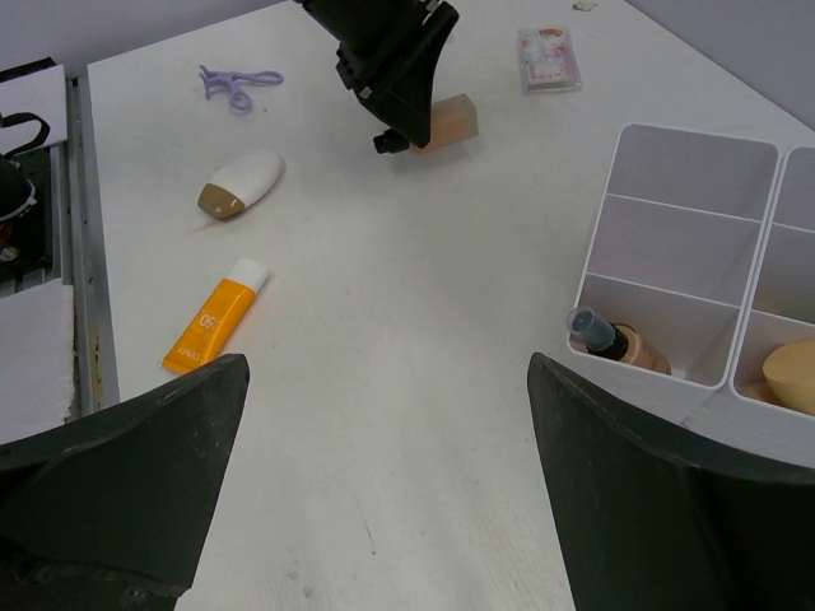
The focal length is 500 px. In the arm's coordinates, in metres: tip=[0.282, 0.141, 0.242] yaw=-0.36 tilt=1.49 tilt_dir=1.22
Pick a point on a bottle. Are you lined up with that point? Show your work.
Bottle: at (606, 340)
Going straight down, the gripper lands at: (423, 527)
Error right in the image: about 0.120 m
Error up in the image: about 0.092 m
Image right, in the arm's axes = (cos(yaw), sin(yaw)) = (cos(-0.36), sin(-0.36)) = (0.936, -0.352)
Image up, in the arm's axes = (-sin(yaw), cos(yaw)) = (0.352, 0.936)
Move = error right * image right + error up * image up = 0.120 * (0.936, -0.352) + 0.092 * (0.352, 0.936) = (0.145, 0.044) m
New position = tip + move = (0.282, 0.141) + (0.145, 0.044) = (0.427, 0.185) m
Length of the move = sqrt(0.145^2 + 0.044^2) = 0.152 m
Lined up (within 0.02 m)? 0.152 >= 0.02, so no
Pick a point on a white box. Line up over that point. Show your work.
White box: at (701, 260)
Going straight down, the gripper lands at: (423, 527)
Error right in the image: about 0.196 m
Error up in the image: about 0.152 m
Image right, in the arm's axes = (cos(yaw), sin(yaw)) = (cos(-0.36), sin(-0.36)) = (0.936, -0.352)
Image up, in the arm's axes = (-sin(yaw), cos(yaw)) = (0.352, 0.936)
Move = error right * image right + error up * image up = 0.196 * (0.936, -0.352) + 0.152 * (0.352, 0.936) = (0.237, 0.073) m
New position = tip + move = (0.282, 0.141) + (0.237, 0.073) = (0.519, 0.214) m
Length of the move = sqrt(0.237^2 + 0.073^2) = 0.248 m
Already lined up (within 0.02 m)? 0.248 >= 0.02, so no
